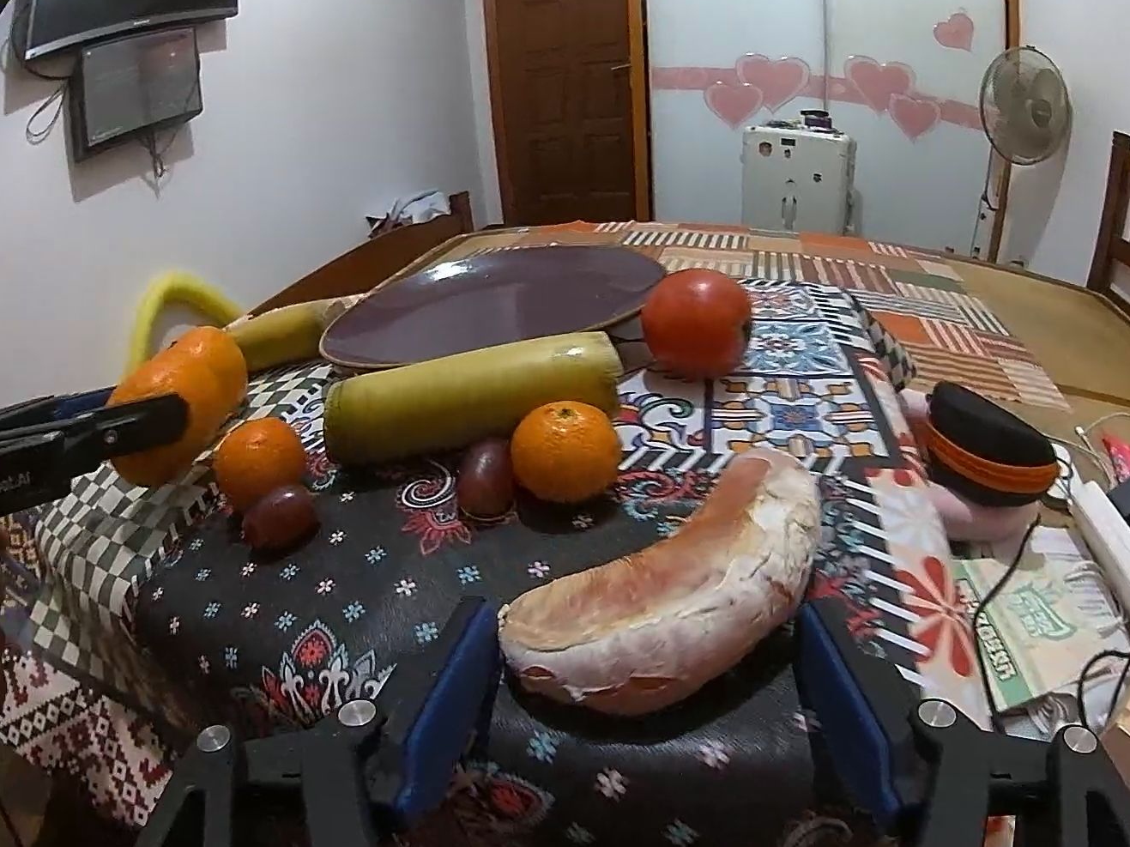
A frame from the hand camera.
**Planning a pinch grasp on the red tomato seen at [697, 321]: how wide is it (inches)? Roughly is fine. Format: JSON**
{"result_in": 2}

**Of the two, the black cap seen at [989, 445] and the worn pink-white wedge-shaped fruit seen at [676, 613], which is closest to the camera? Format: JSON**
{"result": "worn pink-white wedge-shaped fruit"}

